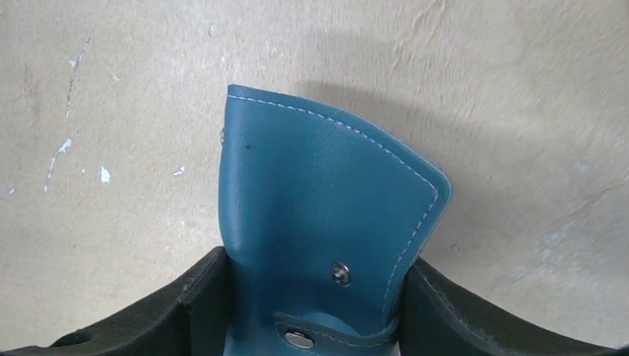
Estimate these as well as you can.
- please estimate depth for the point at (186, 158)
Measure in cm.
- Estimated at 18.5 centimeters.
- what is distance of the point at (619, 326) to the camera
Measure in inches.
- Its depth is about 6.5 inches.
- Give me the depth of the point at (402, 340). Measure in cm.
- Approximately 12.2 centimeters.
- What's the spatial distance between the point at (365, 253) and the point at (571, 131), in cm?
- Estimated: 8.9 centimeters.
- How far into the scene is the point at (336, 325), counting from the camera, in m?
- It's 0.127 meters away.
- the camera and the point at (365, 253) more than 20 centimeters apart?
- No.
